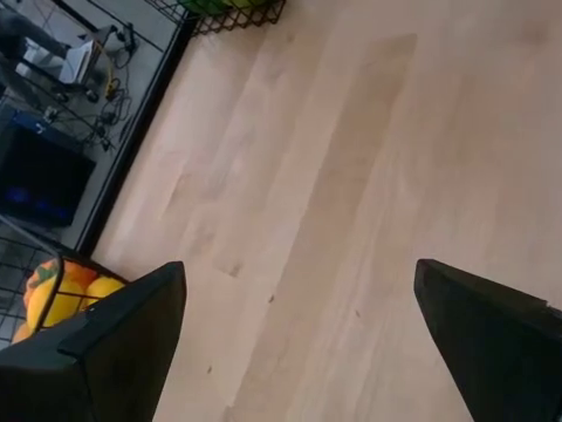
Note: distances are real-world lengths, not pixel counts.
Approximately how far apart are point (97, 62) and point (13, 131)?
37.67 inches

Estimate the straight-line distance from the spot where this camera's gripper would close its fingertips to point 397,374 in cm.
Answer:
17.5

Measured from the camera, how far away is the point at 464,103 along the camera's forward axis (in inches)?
11.34

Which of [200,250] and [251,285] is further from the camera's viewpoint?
[200,250]

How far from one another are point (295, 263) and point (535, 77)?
217 mm

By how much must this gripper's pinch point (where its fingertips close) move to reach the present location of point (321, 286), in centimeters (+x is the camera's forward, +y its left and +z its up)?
(18.7, -2.6, -3.9)

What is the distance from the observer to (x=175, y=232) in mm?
418

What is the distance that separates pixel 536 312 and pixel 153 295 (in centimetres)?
7.7

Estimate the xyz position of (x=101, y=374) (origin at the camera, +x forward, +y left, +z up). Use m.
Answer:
(0.063, 0.031, -0.028)

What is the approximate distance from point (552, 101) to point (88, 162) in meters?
2.657

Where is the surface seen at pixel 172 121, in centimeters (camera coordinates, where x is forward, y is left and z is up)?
(50.0, 14.5, 11.9)

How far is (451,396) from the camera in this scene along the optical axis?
226 mm

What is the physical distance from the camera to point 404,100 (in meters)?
0.317

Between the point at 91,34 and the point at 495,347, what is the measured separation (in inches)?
136.65

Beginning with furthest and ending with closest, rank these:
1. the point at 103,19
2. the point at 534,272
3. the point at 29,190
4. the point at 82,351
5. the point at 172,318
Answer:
1. the point at 103,19
2. the point at 29,190
3. the point at 534,272
4. the point at 172,318
5. the point at 82,351

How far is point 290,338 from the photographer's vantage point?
0.296 meters

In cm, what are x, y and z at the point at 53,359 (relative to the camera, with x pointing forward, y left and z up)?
(5.5, 3.5, -2.3)

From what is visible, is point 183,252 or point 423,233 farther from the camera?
point 183,252

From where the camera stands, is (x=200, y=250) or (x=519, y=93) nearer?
(x=519, y=93)

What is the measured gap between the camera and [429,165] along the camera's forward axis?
0.286 meters

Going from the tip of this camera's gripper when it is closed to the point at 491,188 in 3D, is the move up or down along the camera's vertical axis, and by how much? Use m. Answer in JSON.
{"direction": "up", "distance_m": 0.035}

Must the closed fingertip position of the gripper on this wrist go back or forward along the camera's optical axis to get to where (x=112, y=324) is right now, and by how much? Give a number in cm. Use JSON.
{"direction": "back", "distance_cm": 4.2}

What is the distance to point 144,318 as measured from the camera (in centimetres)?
7.9

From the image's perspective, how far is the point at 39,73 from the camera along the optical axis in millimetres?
2848

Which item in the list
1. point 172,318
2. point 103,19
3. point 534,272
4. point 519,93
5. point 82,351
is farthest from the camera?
point 103,19

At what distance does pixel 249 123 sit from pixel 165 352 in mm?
348

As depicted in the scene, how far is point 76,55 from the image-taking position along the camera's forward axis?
2799 millimetres
